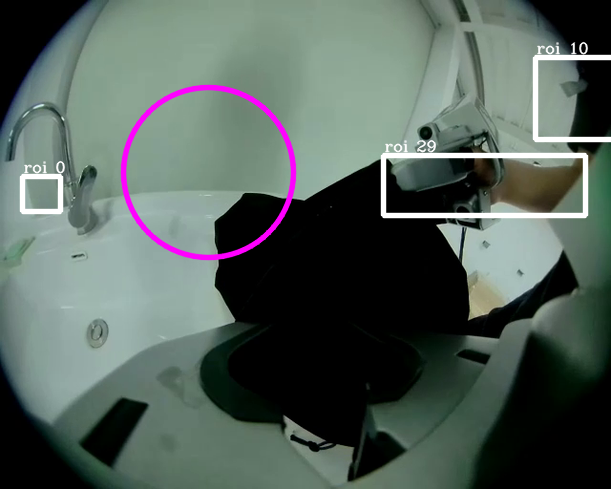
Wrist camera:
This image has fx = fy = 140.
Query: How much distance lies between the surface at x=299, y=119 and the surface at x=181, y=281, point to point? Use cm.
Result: 57.1 cm
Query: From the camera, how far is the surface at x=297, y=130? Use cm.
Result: 42.7 cm
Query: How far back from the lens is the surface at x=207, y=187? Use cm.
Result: 39.0 cm
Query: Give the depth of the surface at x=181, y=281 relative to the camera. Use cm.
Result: 21.1 cm
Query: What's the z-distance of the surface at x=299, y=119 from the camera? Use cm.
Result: 40.7 cm
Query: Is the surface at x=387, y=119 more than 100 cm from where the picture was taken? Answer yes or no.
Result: no
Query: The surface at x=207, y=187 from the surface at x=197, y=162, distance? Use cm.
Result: 8.3 cm
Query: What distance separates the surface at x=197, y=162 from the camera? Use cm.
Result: 33.4 cm
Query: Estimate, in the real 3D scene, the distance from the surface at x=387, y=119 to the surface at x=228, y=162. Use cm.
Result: 77.2 cm
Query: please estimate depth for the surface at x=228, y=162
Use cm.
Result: 38.2 cm
